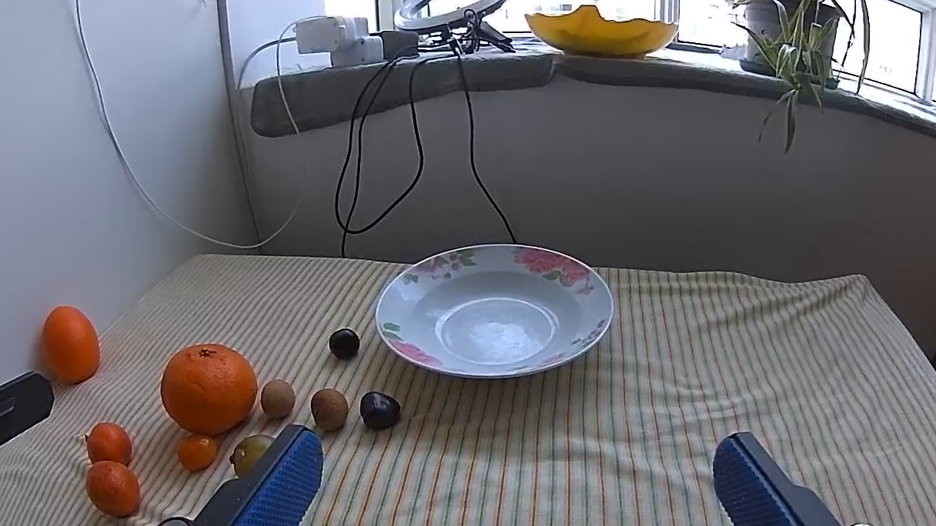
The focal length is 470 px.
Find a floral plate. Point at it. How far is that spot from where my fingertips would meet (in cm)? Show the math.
Where the fingertips would meet: at (518, 429), depth ≈ 12.9 cm
Floral plate: at (500, 310), depth ≈ 39.4 cm
Ahead = object depth − fingertip depth = 39.4 − 12.9 = 26.5 cm
Right of the fingertips ≈ -1.3 cm
Down from the fingertips ≈ -2.7 cm
Total distance = √(ahead² + right² + down²) = √(26.5² + (-1.3)² + (-2.7)²) = 26.7 cm
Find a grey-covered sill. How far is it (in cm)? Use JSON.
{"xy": [320, 98], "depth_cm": 54.1}
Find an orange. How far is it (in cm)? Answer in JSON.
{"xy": [209, 387], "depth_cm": 25.5}
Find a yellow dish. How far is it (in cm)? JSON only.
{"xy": [581, 32], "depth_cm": 46.9}
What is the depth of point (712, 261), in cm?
58.9
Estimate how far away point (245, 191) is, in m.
0.628
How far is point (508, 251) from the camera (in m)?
0.428
